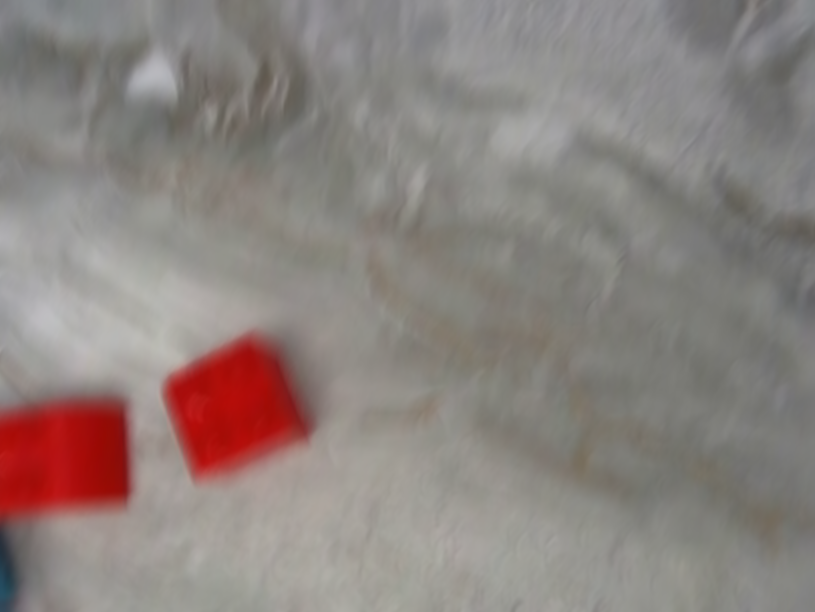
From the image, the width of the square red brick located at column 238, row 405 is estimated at 4 cm.
